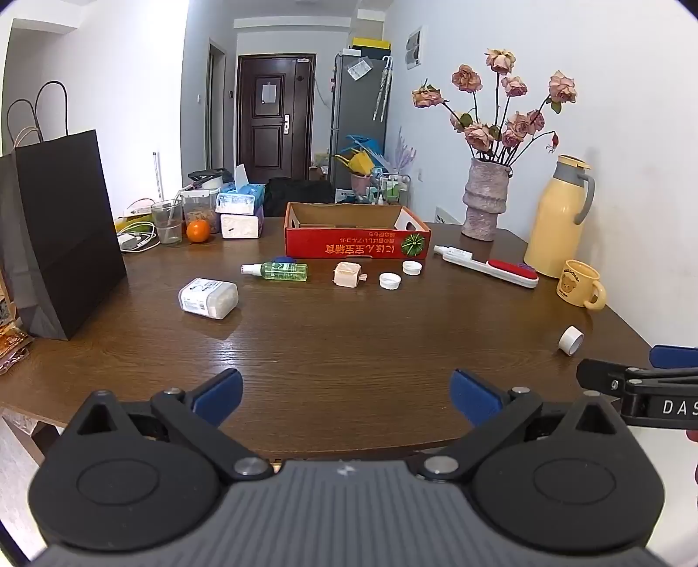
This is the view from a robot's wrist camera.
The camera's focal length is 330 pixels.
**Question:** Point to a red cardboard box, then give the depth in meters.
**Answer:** <358, 238>, 0.707 metres

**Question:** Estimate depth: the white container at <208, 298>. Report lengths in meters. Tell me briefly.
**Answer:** The depth of the white container at <208, 298> is 0.473 metres.

